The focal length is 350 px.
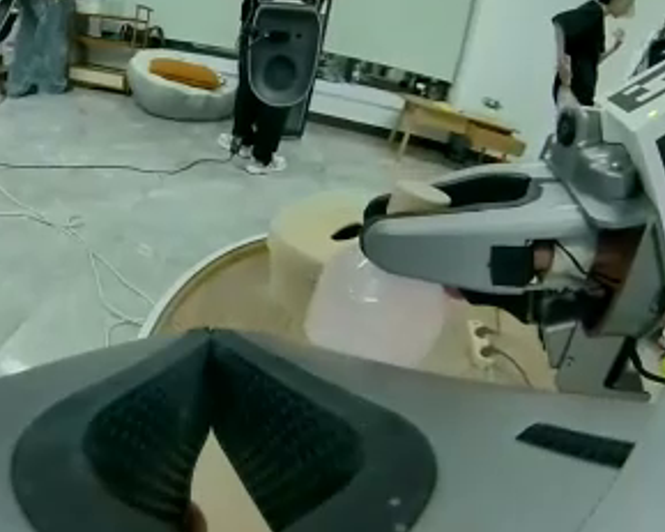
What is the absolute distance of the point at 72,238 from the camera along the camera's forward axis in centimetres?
93.4

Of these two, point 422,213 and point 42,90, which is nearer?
point 422,213

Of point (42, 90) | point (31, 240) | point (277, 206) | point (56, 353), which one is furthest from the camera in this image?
point (42, 90)

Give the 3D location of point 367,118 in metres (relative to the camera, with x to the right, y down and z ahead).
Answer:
(0.377, -1.333, 3.142)

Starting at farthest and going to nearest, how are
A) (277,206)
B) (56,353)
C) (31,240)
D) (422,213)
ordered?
(277,206), (31,240), (56,353), (422,213)

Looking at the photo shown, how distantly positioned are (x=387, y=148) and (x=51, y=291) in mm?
2805

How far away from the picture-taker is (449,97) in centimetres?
324.5

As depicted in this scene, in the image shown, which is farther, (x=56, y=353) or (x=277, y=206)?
(x=277, y=206)

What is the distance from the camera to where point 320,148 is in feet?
8.15

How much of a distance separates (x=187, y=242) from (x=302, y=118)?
1715mm

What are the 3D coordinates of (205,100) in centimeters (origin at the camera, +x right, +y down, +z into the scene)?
(-87.0, -119.1, 219.8)

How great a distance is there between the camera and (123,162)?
144.1cm

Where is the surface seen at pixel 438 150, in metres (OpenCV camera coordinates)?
(1.074, -1.064, 3.410)

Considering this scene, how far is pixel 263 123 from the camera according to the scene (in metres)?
1.71

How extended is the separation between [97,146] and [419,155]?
2635 millimetres

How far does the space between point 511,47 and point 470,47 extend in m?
0.41

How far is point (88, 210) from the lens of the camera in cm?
107.7

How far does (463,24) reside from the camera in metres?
2.86

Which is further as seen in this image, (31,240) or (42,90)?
(42,90)

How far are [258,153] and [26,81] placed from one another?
213.6cm

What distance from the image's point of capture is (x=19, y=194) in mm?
966

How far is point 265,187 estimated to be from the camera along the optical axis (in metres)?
1.70

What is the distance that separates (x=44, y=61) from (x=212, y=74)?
155.7cm
